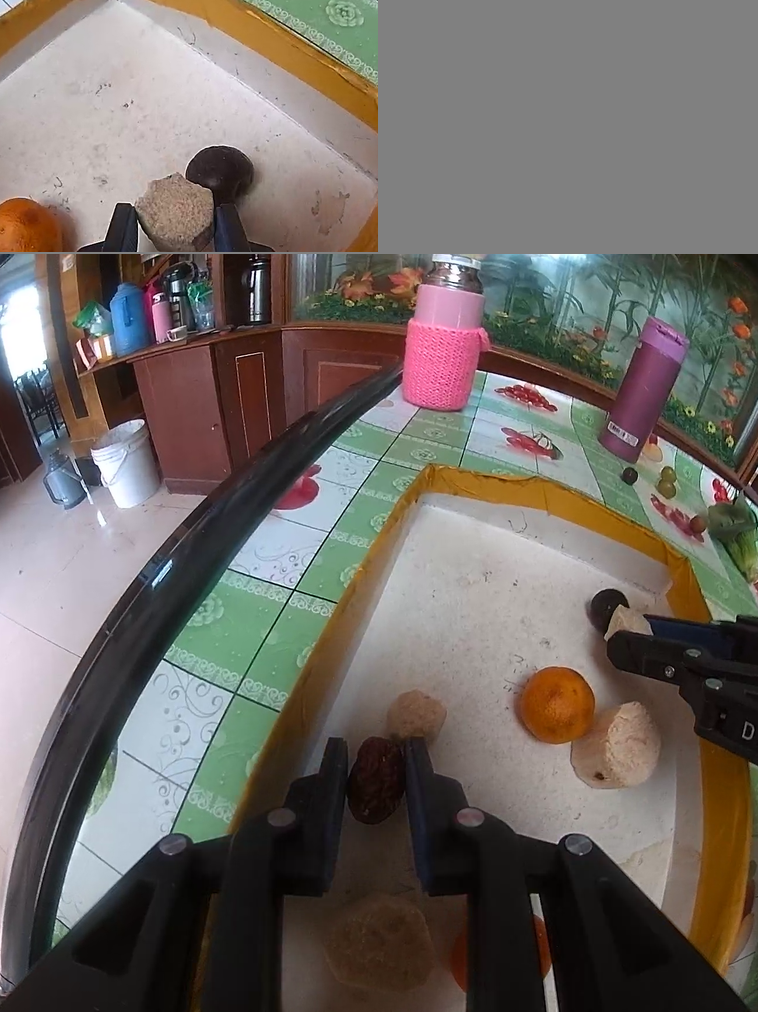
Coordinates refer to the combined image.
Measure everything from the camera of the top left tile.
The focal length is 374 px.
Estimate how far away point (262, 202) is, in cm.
14.3
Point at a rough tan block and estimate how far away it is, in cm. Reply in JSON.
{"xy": [175, 221], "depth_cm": 11.4}
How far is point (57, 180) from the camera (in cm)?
15.9
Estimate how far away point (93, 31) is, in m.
0.20
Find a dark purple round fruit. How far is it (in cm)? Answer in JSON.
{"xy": [221, 171], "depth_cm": 13.3}
